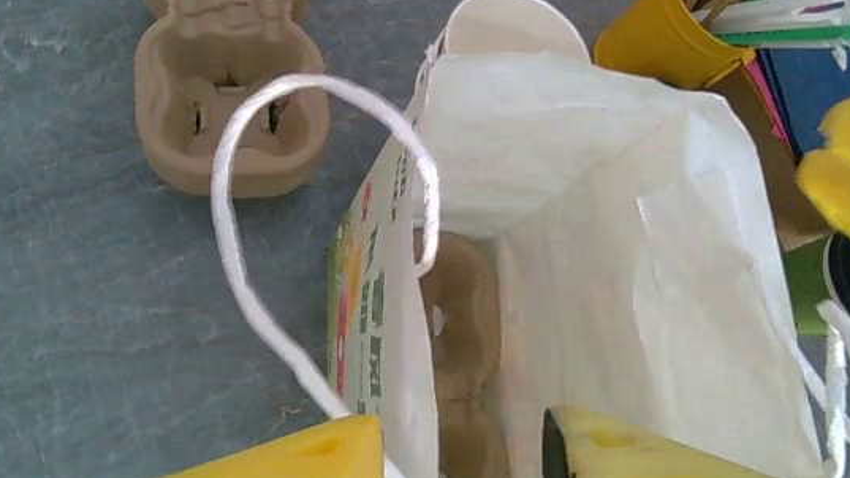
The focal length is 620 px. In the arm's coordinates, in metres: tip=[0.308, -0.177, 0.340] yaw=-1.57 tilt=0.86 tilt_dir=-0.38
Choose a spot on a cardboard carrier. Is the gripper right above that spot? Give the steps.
Cardboard carrier: at (466, 369)
Going straight down, the gripper lands at: (258, 430)
Gap right in the image ~ 0.112 m
Gap up in the image ~ 0.035 m
Image right, in the arm's axes = (cos(yaw), sin(yaw)) = (cos(-1.57), sin(-1.57)) = (0.001, -1.000)
Image up, in the arm's axes = (-sin(yaw), cos(yaw)) = (1.000, 0.001)
Move = gap right * image right + gap up * image up = 0.112 * (0.001, -1.000) + 0.035 * (1.000, 0.001) = (0.035, -0.112) m
Target = tip + move = (0.308, -0.177) + (0.035, -0.112) = (0.343, -0.289) m
Distance to move = sqrt(0.035**2 + (-0.112)**2) = 0.117 m
Lined up (within 0.02 m)? 0.117 >= 0.02, so no
